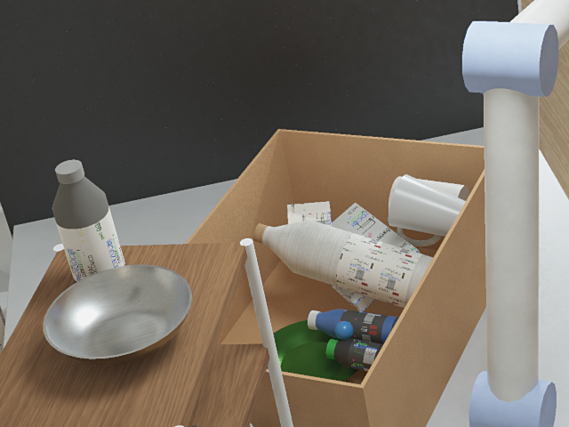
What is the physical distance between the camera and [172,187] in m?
2.660

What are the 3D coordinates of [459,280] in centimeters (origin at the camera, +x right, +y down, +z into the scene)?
(26.6, 10.2, 205.8)

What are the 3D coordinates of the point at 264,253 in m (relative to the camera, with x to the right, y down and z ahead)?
(-0.035, 0.068, 2.340)

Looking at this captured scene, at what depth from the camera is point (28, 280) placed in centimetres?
249.0

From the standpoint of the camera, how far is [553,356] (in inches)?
81.55

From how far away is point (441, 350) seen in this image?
2.015m

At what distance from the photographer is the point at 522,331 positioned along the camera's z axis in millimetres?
1721

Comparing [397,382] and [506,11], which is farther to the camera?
[506,11]

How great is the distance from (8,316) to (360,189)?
0.665 m

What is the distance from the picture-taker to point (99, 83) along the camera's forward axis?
8.278 ft

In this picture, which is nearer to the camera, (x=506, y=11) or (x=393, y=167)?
(x=393, y=167)

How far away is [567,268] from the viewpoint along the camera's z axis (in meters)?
2.250

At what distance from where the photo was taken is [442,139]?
2.664m

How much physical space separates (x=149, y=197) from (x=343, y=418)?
3.234 feet

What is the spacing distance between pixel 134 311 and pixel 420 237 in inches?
36.75

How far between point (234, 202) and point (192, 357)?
807 millimetres

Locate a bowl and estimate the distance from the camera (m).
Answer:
(118, 315), 1.510 m

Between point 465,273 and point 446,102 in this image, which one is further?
point 446,102
